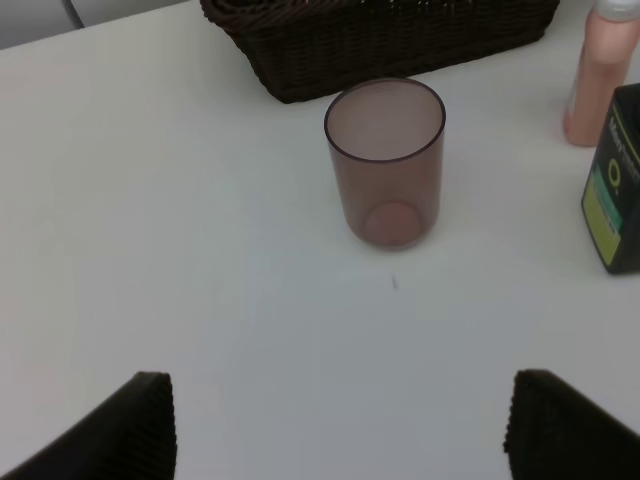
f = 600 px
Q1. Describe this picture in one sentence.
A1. A translucent brownish-pink cup stands on a white table in front of a dark woven basket, with a pinkish bottle and a dark box with green on it at the right, and black gripper fingertips at the bottom.

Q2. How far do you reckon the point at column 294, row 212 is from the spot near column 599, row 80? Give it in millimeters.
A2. 216

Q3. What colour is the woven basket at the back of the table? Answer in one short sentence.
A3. The basket is very dark brown, almost black.

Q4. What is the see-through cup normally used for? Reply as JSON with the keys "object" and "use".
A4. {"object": "cup", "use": "holding drinks"}

